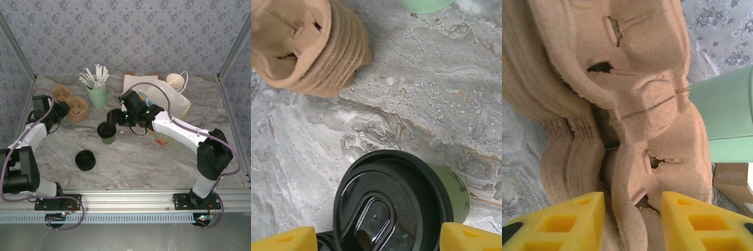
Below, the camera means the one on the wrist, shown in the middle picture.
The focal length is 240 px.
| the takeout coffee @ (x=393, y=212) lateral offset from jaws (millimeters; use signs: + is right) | 10 |
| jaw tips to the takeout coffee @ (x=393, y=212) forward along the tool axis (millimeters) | 42 |
